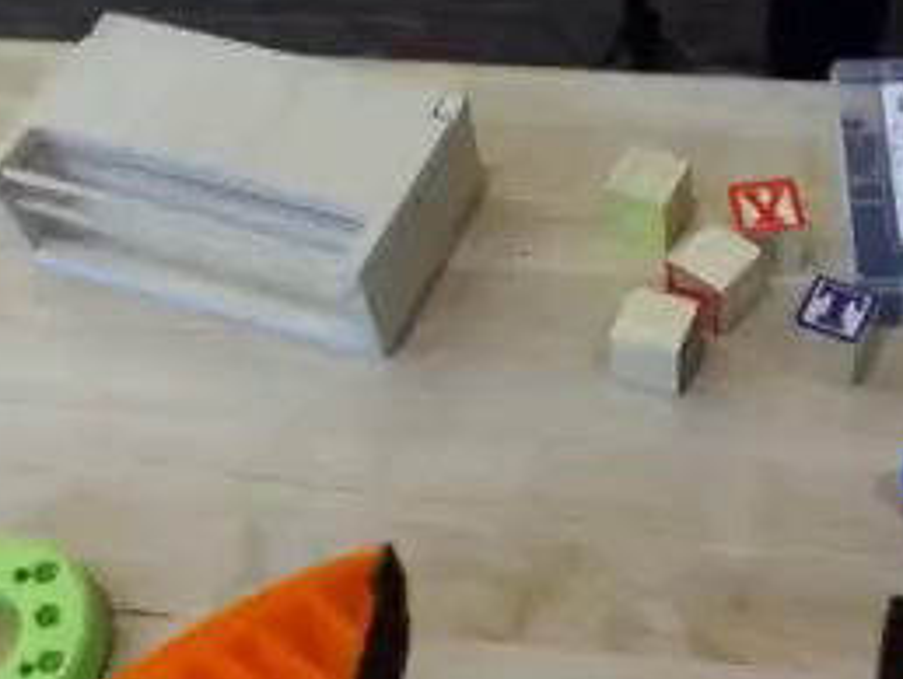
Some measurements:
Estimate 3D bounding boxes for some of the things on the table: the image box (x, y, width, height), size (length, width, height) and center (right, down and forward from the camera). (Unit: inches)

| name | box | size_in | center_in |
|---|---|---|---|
| small wooden block | [606, 287, 98, 109] | [1.4, 1.2, 1.2] | [3.4, 0.1, 21.0] |
| small wooden block | [794, 276, 84, 109] | [1.3, 1.2, 1.2] | [6.3, 0.0, 20.6] |
| small wooden block | [665, 228, 105, 108] | [1.4, 1.3, 1.2] | [4.4, -0.9, 21.6] |
| small wooden block | [728, 178, 84, 95] | [1.3, 1.1, 1.2] | [5.5, -1.8, 22.2] |
| small wooden block | [606, 147, 87, 109] | [1.4, 1.3, 1.2] | [3.6, -2.3, 23.0] |

